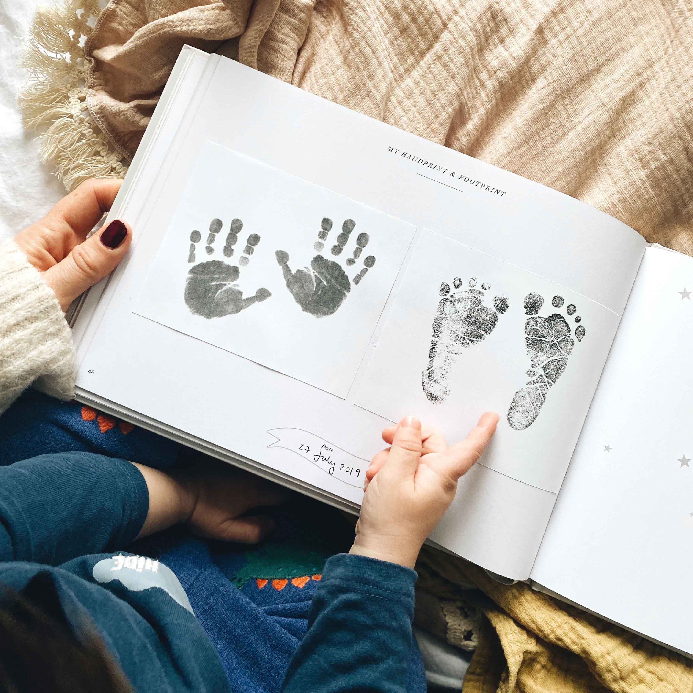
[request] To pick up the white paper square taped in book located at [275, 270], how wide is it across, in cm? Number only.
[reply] 13.1
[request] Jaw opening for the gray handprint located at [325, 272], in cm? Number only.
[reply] 5.7
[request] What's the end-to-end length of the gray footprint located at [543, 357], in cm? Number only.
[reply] 7.9
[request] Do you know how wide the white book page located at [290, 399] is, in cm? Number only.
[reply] 29.1
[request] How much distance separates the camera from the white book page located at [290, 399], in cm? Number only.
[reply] 45.5
